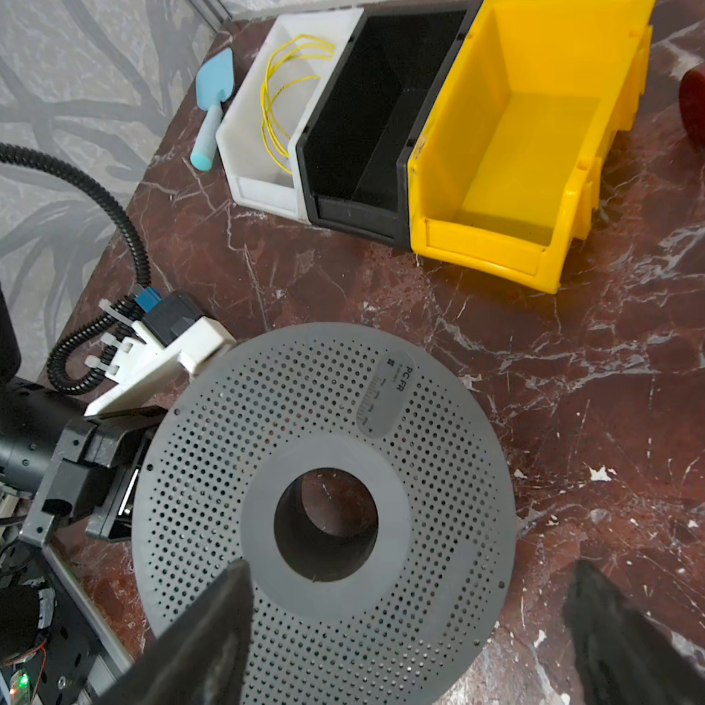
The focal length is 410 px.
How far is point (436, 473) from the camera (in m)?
0.191
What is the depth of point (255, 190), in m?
0.428
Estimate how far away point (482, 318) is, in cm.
32.5
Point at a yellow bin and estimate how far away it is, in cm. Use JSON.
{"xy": [542, 92], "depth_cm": 35.1}
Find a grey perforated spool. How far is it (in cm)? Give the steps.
Location: (328, 394)
Endpoints: (133, 512), (515, 514)
Apparent size = √((515 − 133)² + (514 − 512)²) = 382 px
True size ≈ 17.1 cm
Distance from the camera = focal length × true size / apparent size = 410 × 17.1 / 382 = 18.4 cm
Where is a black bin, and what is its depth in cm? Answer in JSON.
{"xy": [392, 66], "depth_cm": 40.6}
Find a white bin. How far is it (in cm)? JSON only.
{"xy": [268, 189], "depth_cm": 41.6}
